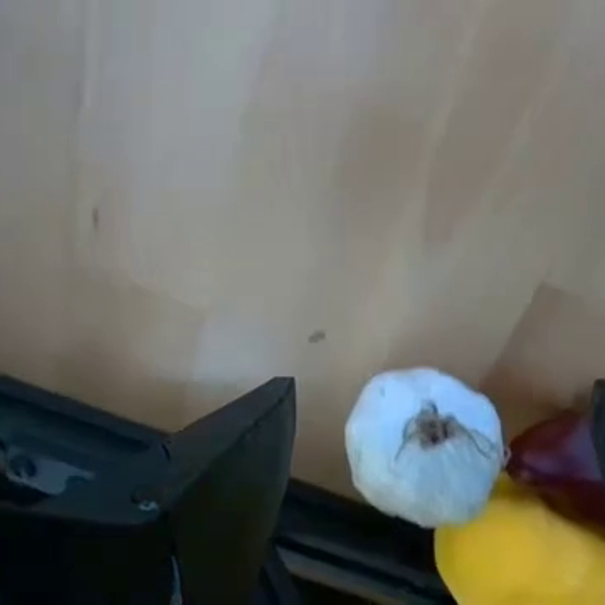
Operator: How far is the garlic bulb seen at <424, 446> displaced vertically from the end effector's aim, in the end effector frame? Roughly is fine.
Robot: Down: 3 cm
